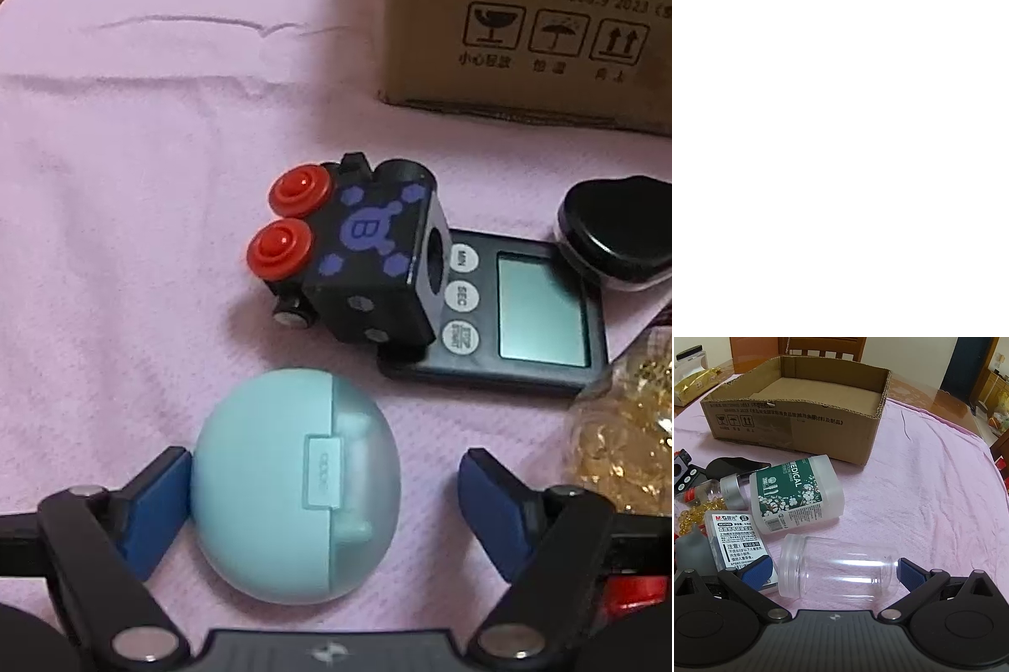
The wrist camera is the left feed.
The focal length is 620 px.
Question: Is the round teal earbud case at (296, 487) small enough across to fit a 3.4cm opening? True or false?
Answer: False.

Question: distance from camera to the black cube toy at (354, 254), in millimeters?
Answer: 153mm.

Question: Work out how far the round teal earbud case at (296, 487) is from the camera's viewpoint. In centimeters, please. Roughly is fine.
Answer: 13cm.

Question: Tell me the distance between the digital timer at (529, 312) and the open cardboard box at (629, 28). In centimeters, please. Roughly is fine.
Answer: 11cm.

